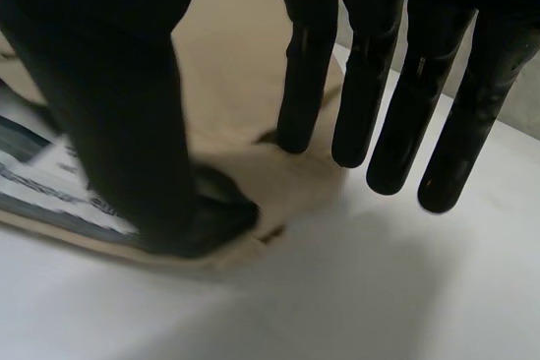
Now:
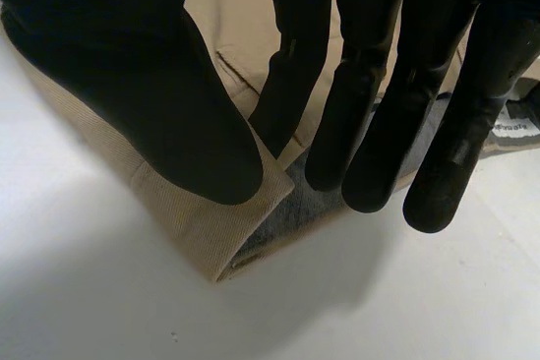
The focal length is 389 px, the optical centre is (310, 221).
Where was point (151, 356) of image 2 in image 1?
out of view
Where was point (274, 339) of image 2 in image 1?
out of view
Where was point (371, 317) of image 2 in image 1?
out of view
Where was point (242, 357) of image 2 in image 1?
out of view
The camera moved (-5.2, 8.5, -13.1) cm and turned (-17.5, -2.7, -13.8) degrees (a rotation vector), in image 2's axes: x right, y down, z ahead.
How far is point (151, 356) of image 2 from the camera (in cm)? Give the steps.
In image 1: out of view, so can't triangulate
Depth by eye ≈ 11.8 cm
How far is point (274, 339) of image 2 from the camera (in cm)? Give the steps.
In image 1: out of view, so can't triangulate
Depth by eye ≈ 13.5 cm
